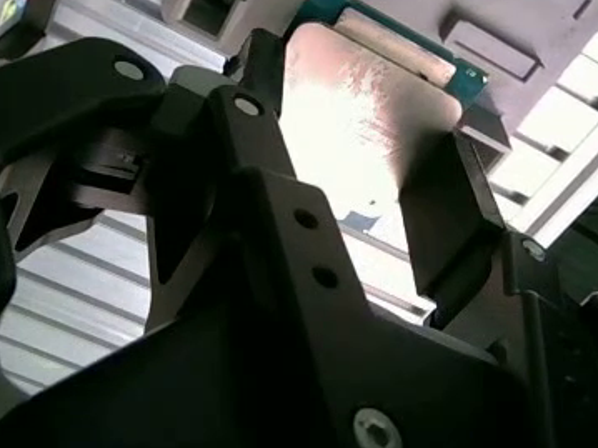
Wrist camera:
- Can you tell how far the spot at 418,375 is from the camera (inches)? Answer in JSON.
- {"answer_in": 3.3}
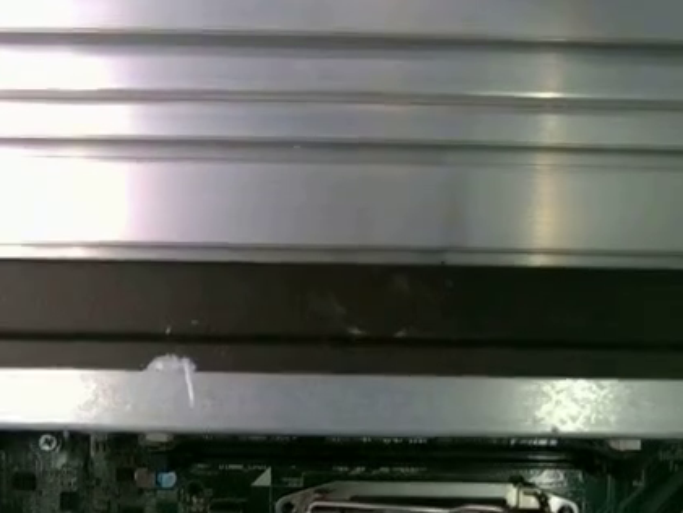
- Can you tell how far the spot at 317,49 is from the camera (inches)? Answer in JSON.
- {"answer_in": 9.5}
